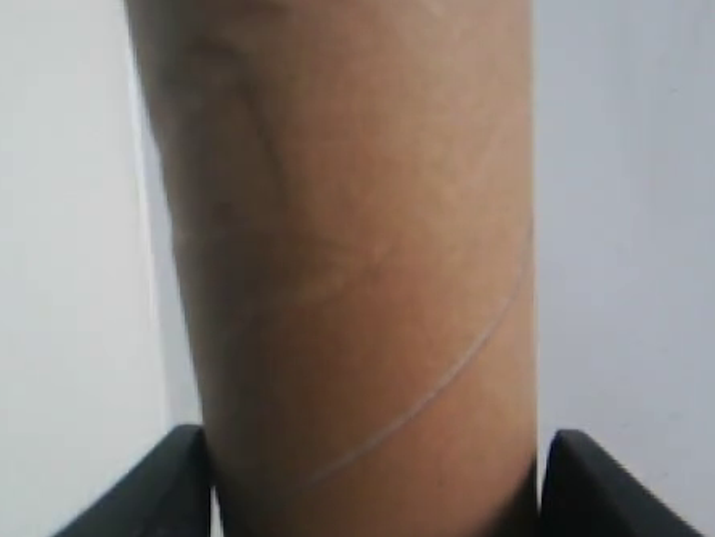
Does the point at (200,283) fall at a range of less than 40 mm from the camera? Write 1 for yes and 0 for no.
0

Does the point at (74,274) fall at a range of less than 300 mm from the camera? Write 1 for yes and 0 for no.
0

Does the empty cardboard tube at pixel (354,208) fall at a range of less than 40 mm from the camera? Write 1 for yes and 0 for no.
0

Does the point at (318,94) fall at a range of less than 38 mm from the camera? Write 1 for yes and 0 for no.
0

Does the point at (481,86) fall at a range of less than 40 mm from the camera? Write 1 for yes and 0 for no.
0

